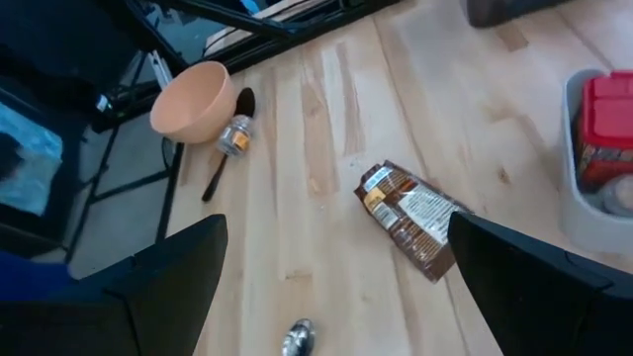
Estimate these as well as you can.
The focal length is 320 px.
Q1. If this image were displayed normally, would the red-lidded jar at <605, 125> show up on the left or right half?
(A) right
(B) left
A1. A

Q2. Which direction, left or right, in the image should the food packet at <407, 206> be carried to place it onto the red-lidded jar at <605, 125>?
(A) right
(B) left
A2. A

Q3. Suppose a radar at the camera lens pinged once. Would the echo off the red-lidded jar at <605, 125> arrive before the echo off the food packet at <407, 206>?
(A) yes
(B) no
A3. A

